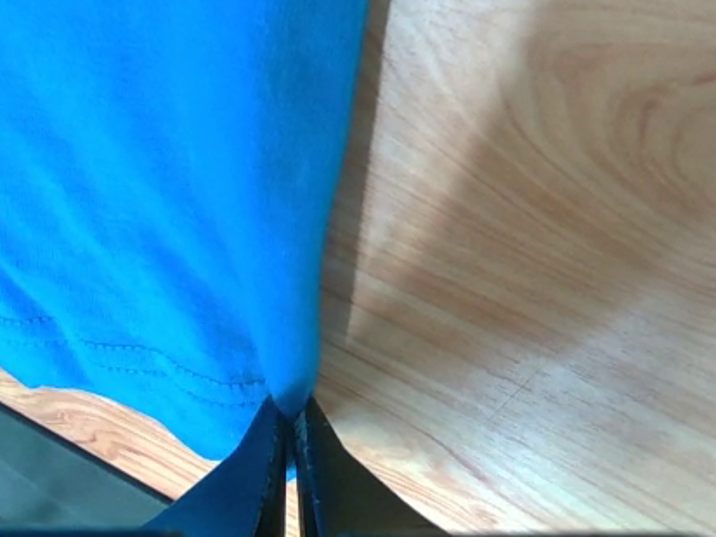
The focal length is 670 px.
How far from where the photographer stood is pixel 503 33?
0.085 m

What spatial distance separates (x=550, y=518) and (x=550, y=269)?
2.43 inches

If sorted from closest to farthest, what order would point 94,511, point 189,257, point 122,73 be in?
point 122,73, point 189,257, point 94,511

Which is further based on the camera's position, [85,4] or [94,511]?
[94,511]

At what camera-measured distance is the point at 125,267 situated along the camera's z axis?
139 millimetres

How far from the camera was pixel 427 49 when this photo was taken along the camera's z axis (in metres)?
0.089

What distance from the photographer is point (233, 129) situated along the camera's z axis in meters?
0.102

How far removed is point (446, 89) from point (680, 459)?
2.86 inches

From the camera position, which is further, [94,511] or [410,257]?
[94,511]

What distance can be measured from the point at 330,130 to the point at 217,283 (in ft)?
0.151

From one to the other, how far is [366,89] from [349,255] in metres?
0.030

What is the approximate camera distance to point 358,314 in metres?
0.123

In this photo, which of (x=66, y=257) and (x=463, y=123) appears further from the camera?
(x=66, y=257)

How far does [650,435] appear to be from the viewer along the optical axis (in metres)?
0.113

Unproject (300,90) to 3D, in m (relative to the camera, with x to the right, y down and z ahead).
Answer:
(-0.008, -0.025, 0.096)

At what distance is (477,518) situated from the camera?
0.479ft

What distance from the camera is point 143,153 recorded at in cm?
11.7

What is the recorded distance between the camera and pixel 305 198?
0.352ft

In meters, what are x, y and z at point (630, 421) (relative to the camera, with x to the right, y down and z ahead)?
(0.045, 0.025, 0.113)

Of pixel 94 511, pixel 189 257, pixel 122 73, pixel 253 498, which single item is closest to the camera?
pixel 253 498

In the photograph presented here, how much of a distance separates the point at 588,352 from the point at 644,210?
27 mm

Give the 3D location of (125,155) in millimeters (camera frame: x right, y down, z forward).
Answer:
(-42, -20, 119)
